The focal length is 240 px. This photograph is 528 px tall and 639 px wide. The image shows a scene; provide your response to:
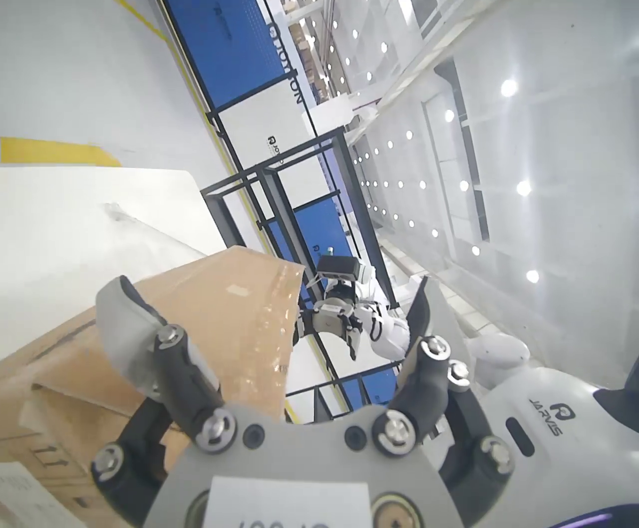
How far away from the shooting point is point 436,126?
5.215m

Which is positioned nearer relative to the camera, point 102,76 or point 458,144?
point 102,76

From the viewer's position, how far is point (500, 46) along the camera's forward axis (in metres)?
3.363

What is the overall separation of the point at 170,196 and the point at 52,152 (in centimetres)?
103.1

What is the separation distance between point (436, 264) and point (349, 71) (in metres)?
5.792

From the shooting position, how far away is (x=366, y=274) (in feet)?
1.694

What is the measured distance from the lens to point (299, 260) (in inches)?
42.06

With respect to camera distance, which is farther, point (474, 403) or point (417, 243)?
point (417, 243)

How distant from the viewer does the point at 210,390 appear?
7.1 cm

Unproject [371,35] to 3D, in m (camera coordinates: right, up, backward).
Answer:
(1.564, 5.527, -5.353)

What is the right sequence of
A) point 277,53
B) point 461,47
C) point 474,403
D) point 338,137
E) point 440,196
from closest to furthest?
point 474,403
point 338,137
point 277,53
point 461,47
point 440,196

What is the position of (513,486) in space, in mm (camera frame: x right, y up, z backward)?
(328, -342, -331)

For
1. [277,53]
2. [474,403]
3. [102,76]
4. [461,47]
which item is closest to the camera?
[474,403]

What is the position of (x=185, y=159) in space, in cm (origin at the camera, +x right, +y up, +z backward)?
(-102.1, 92.3, -199.4)

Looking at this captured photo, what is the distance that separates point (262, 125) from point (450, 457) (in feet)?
10.188

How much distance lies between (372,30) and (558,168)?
502.9 cm

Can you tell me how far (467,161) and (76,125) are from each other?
615.6 centimetres

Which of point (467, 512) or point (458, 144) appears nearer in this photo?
point (467, 512)

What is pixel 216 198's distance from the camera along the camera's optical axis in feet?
4.194

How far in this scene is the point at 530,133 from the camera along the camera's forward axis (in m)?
3.565

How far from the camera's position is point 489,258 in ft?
16.830

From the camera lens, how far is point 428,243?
22.233 feet

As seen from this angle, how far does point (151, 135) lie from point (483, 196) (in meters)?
5.888
